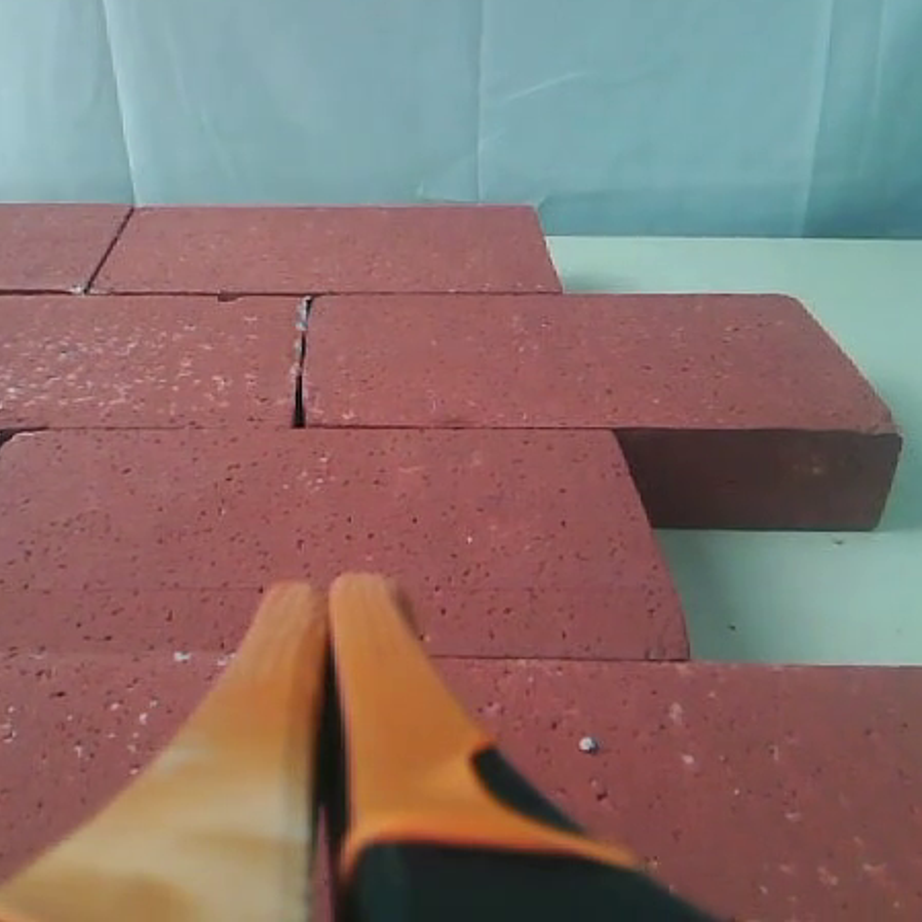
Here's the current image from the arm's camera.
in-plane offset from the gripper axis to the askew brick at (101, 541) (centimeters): left 7.7; down 9.6
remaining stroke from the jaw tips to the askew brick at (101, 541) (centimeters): 20.1
